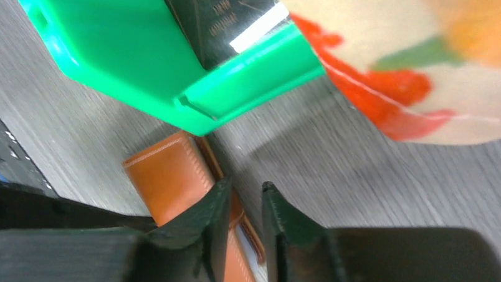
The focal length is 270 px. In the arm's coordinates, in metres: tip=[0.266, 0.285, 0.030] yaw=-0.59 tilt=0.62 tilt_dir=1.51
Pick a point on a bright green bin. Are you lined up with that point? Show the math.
Bright green bin: pixel (116, 43)
Spot straight below the gripper: (256, 172)
Error right in the image ≈ -0.030 m
Error up in the image ≈ 0.072 m
Image right, in the arm's axes = (cos(yaw), sin(yaw)) = (cos(-0.59), sin(-0.59)) = (0.831, -0.556)
Image up, in the arm's axes = (-sin(yaw), cos(yaw)) = (0.556, 0.831)
Move = error right * image right + error up * image up = -0.030 * (0.831, -0.556) + 0.072 * (0.556, 0.831) = (0.015, 0.077) m
Target = tip + move = (0.266, 0.285) + (0.015, 0.077) = (0.281, 0.362) m
Length of the move = sqrt(0.015^2 + 0.077^2) = 0.078 m
Lined up (within 0.02 m)? 0.078 >= 0.02, so no
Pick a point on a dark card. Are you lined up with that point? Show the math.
Dark card: pixel (223, 25)
Spot straight below the gripper: (256, 172)
Error right in the image ≈ -0.008 m
Error up in the image ≈ 0.080 m
Image right, in the arm's axes = (cos(yaw), sin(yaw)) = (cos(-0.59), sin(-0.59)) = (0.831, -0.556)
Image up, in the arm's axes = (-sin(yaw), cos(yaw)) = (0.556, 0.831)
Move = error right * image right + error up * image up = -0.008 * (0.831, -0.556) + 0.080 * (0.556, 0.831) = (0.038, 0.071) m
Target = tip + move = (0.266, 0.285) + (0.038, 0.071) = (0.304, 0.356) m
Length of the move = sqrt(0.038^2 + 0.071^2) = 0.081 m
Lined up (within 0.02 m)? 0.081 >= 0.02, so no
